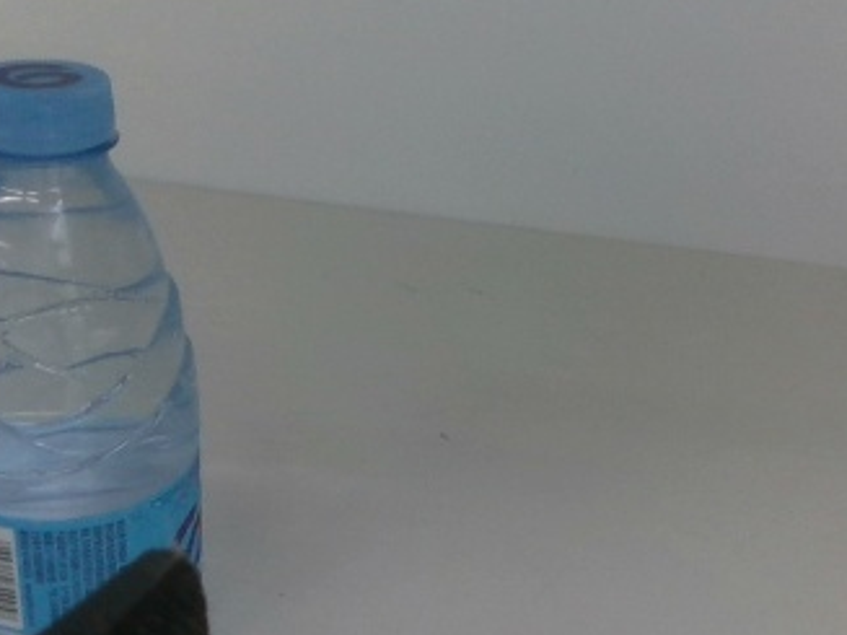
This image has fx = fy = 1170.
[request] How far is the bottle located at 63,379 beyond where the jaws currently end, along the gripper axis (centimetres)?
[reply] 15.6
[request] Say whether the arm needs to shift left or right to align with the bottle located at 63,379.
[reply] left
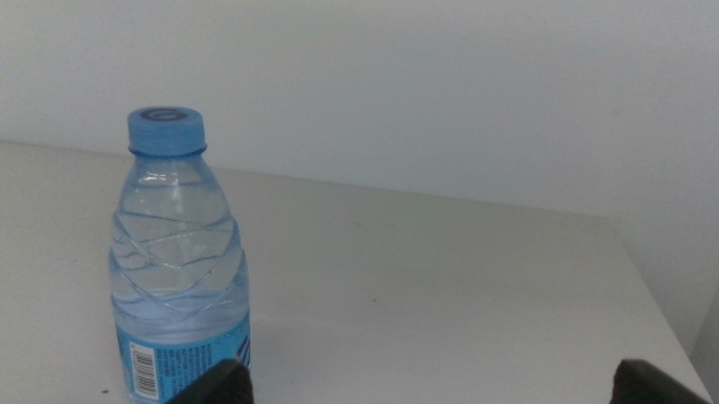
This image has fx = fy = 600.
[request] How far is the bottle located at 179,269 beyond where the jaws currently end, along the gripper axis (centimetres)?
[reply] 15.5
[request] Say whether the arm needs to shift left or right to align with the bottle located at 179,269.
[reply] left
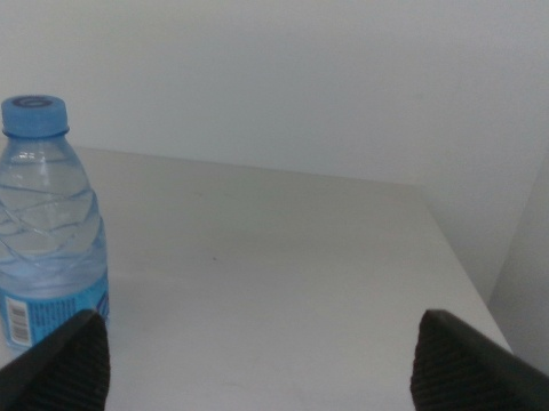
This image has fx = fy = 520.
[request] How far is the bottle located at 46,233 beyond where the jaws currently end, along the gripper axis (centimetres)?
[reply] 15.6
[request] Say whether the arm needs to shift left or right to align with the bottle located at 46,233.
[reply] left
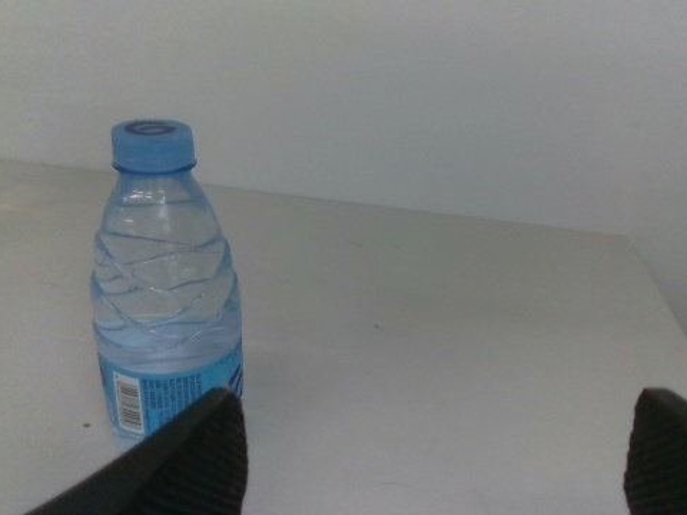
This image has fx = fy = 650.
[request] How far is the bottle located at 165,285 beyond where the jaws currently end, along the gripper axis (centimetres)?
[reply] 15.5
[request] Say whether the arm needs to shift left or right to align with the bottle located at 165,285.
[reply] left
